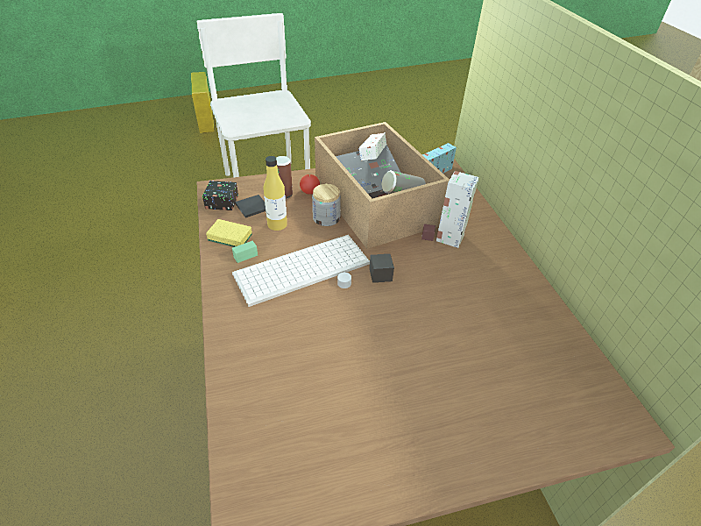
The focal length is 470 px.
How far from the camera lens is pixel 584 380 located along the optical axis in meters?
1.09

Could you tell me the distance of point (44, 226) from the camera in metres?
2.43

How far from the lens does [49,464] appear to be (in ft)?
5.15

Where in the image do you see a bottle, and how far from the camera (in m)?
(274, 196), 1.356 m

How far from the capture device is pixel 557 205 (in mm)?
1256

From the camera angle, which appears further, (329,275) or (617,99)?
(329,275)

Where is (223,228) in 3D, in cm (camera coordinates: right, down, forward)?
(-37.2, -10.2, 139.6)

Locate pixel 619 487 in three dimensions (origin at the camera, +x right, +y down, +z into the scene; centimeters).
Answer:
(67.3, 56.3, 119.0)

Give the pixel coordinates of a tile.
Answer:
(251, 206)

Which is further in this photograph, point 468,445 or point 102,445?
point 102,445

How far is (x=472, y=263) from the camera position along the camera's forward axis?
4.472 ft

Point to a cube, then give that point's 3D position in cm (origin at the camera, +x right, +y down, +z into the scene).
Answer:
[428, 232], at (23.3, -9.0, 140.9)

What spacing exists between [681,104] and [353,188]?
2.536 feet

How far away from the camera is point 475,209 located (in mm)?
1547

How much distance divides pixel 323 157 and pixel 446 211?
0.43 metres

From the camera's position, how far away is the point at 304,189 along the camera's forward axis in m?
1.55

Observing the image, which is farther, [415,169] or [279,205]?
[415,169]

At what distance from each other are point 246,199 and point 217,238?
21.3 cm

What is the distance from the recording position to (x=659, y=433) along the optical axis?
1002mm

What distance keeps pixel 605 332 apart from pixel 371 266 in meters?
0.60

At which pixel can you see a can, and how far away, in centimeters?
(285, 174), 149.2 centimeters
